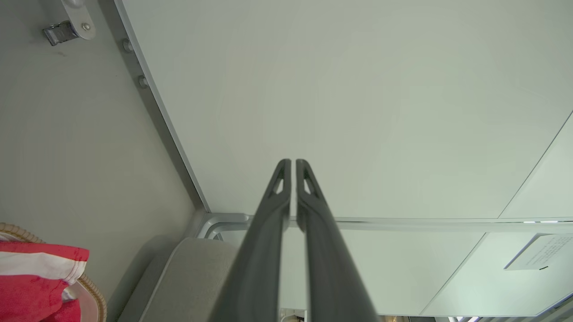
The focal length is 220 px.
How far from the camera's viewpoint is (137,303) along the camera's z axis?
1.695 ft

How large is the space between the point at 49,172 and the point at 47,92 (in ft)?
0.513

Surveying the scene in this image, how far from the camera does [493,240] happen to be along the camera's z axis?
0.857 meters

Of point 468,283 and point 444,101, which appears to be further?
point 468,283

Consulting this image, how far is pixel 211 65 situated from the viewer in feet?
1.793

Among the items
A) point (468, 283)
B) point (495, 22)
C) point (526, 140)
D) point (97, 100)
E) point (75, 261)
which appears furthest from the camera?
point (468, 283)

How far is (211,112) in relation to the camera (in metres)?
0.627

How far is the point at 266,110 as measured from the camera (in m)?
0.610

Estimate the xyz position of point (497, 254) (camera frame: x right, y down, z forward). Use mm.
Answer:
(922, 441, 908)

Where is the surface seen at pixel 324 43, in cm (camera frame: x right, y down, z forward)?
(8.5, -25.1, 49.0)

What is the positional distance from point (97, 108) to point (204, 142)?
11.08 inches

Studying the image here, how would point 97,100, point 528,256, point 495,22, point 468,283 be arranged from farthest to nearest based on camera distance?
point 468,283 > point 528,256 > point 97,100 > point 495,22

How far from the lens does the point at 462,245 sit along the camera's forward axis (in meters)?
0.907

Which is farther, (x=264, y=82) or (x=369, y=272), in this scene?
(x=369, y=272)

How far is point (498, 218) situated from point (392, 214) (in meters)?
0.394

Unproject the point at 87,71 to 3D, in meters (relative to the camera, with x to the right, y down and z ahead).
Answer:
(-0.454, -0.190, 0.478)

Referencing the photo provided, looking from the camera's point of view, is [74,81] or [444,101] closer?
[74,81]

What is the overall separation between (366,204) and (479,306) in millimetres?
1228

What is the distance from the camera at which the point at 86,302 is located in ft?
1.152

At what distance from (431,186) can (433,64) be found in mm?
422

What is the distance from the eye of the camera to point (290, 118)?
618 millimetres

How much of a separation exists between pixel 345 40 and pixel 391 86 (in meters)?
0.163

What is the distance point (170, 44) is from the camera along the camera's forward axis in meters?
0.521
